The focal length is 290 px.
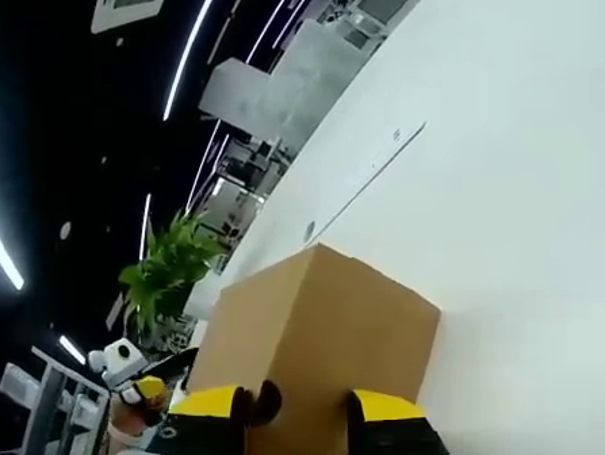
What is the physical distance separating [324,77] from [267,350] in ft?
3.172

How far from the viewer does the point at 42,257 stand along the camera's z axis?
222.0 cm

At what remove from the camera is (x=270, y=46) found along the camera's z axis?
490.9cm

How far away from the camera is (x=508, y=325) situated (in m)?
0.109

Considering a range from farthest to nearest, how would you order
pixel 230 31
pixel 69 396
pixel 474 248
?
pixel 230 31, pixel 69 396, pixel 474 248

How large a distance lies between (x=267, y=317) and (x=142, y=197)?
4.974 m

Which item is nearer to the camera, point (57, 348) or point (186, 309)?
point (186, 309)

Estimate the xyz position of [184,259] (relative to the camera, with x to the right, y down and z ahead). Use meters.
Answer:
(-0.314, 0.080, 0.714)

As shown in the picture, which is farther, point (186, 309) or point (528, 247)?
point (186, 309)

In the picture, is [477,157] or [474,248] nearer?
[474,248]

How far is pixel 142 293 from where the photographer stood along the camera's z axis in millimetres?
655

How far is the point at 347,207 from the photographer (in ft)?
1.232

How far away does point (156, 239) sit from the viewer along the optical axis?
71.8 centimetres

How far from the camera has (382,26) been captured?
6.149ft

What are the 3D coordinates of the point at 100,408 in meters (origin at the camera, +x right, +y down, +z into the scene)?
(-1.609, 1.396, 1.496)

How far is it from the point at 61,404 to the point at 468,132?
3687 mm

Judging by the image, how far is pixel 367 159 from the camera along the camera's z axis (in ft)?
1.292

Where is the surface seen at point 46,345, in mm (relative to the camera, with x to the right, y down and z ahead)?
(-3456, 1475, 2415)

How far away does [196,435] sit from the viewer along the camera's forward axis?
0.221ft

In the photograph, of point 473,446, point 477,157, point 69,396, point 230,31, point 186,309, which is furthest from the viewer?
point 230,31

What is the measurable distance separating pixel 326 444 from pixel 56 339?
14.873ft

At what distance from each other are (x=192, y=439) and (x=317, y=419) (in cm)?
5.8

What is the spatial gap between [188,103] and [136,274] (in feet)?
16.043
